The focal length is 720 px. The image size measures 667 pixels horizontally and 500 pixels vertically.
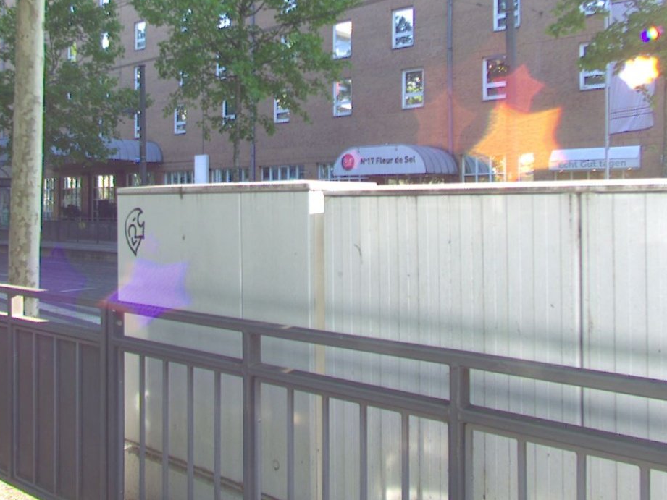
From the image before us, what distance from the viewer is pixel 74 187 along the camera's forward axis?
48917mm

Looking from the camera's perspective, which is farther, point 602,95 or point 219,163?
point 219,163

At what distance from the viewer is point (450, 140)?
103 ft

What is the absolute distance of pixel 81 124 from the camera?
91.3ft

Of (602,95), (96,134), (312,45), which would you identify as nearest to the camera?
(312,45)

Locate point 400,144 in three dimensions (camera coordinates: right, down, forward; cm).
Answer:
(297, -467, 3312)

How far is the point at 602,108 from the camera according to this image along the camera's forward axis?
2788 centimetres

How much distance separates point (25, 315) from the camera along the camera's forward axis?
9.31 meters

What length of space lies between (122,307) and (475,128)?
22.2 meters

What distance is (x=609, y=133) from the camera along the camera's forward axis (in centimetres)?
2782

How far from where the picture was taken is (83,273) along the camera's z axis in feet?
60.0

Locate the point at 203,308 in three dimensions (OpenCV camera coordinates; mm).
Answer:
(-2074, 902, 11396)

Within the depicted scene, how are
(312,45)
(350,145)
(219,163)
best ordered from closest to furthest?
1. (312,45)
2. (350,145)
3. (219,163)

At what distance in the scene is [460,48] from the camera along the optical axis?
31065 millimetres

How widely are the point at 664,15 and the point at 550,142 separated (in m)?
16.1

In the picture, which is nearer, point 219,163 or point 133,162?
point 133,162

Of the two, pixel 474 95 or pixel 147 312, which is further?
pixel 474 95

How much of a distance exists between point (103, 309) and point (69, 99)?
23204mm

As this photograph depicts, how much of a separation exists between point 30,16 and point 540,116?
27416 mm

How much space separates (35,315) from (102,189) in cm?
3959

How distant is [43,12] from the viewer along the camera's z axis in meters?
4.00

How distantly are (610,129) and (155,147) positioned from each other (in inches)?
1096

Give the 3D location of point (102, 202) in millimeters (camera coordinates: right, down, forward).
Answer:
(-15598, -3055, 47153)
